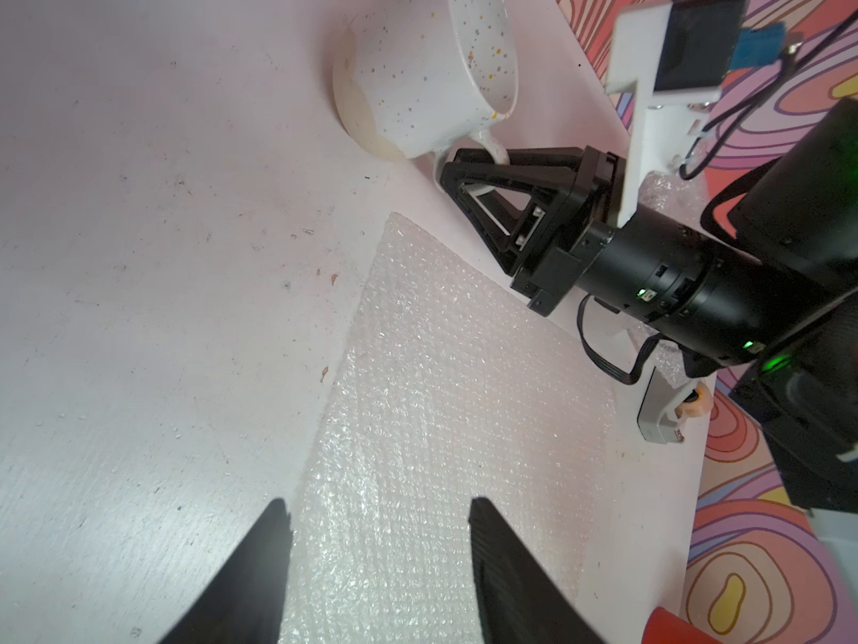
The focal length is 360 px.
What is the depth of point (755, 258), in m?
0.209
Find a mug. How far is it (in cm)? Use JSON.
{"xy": [423, 84], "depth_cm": 20.7}
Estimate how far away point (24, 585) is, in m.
0.170
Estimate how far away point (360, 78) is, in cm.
22.9
